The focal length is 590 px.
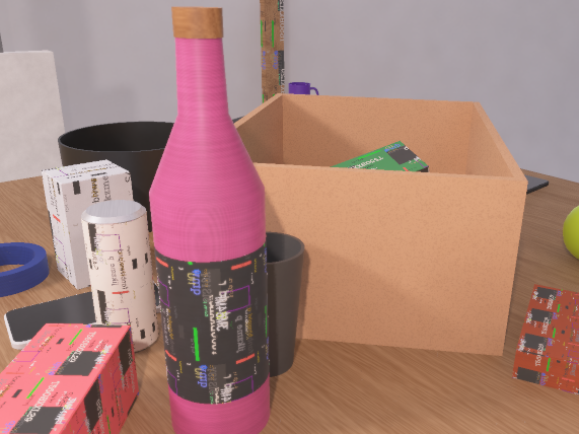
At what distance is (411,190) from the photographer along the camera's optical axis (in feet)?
1.62

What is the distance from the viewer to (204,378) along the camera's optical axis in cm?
40.8

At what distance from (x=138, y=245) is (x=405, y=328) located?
0.825 feet

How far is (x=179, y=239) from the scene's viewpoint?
0.37 metres

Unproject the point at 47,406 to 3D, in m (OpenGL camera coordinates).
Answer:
(-0.151, -0.118, -0.378)

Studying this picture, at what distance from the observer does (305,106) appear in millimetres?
882

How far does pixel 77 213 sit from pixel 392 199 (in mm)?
345

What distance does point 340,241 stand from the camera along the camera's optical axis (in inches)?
20.57

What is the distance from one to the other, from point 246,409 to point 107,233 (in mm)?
188

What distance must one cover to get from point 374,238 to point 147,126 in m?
0.56

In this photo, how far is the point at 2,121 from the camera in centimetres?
238.3

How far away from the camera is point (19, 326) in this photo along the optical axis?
1.909 feet

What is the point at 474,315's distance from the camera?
1.711 ft

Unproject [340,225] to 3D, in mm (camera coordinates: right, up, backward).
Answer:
(45, -8, -517)

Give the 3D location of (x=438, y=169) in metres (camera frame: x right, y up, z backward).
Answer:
(0.226, 0.072, -0.873)

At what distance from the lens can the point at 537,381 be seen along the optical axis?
0.49 meters
